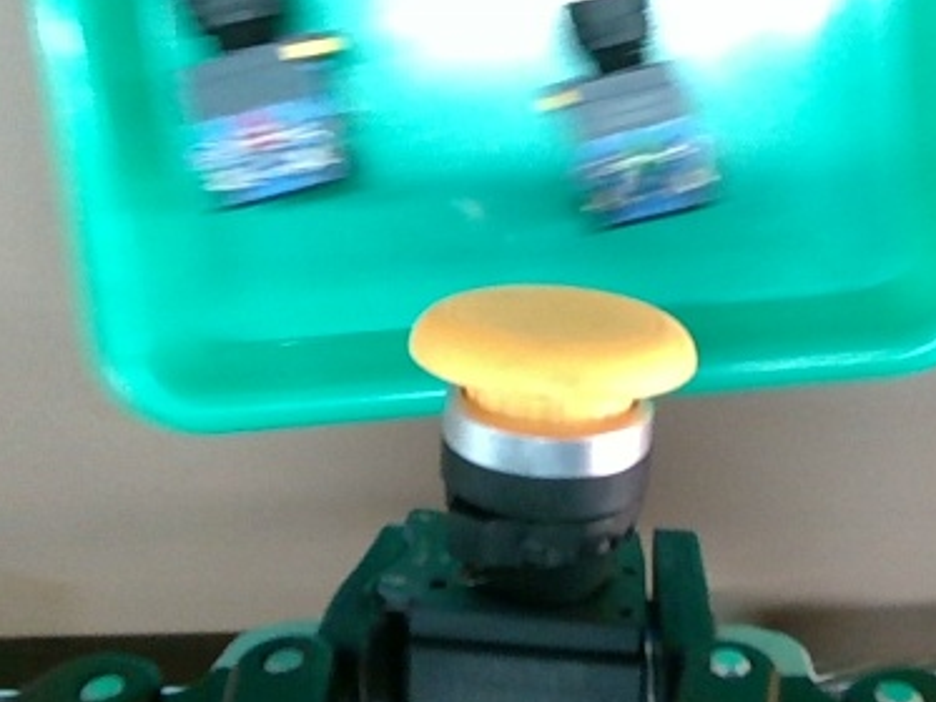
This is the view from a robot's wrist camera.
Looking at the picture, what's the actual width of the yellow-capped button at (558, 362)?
I'd estimate 4.1 centimeters.

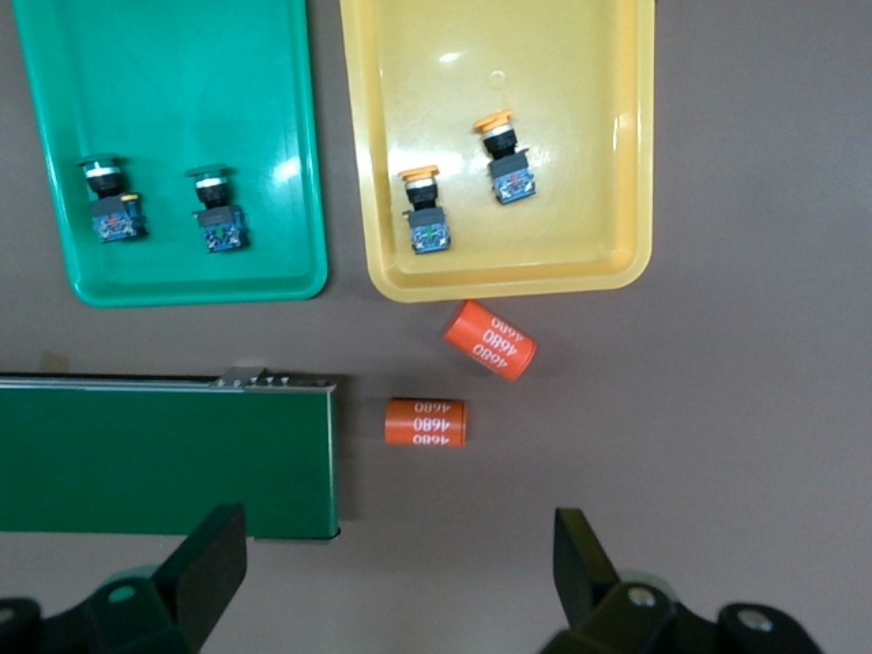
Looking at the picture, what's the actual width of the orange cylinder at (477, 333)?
I'd estimate 4.4 centimeters.

